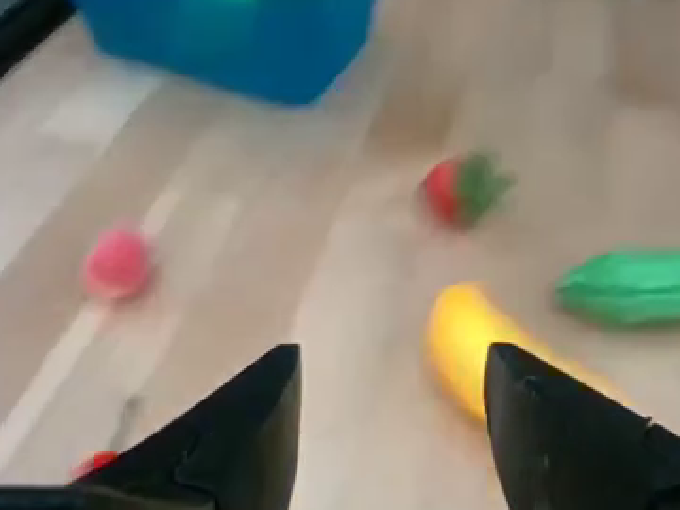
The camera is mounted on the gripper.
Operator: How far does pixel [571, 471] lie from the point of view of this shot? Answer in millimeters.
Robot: 74 millimeters
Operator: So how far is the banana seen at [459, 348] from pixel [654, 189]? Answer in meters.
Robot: 0.176 meters
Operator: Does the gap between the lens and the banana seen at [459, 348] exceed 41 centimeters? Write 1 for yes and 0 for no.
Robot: 0
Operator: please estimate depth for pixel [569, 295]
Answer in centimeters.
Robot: 27.5 centimeters
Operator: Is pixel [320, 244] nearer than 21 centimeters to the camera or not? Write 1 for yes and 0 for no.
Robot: 0
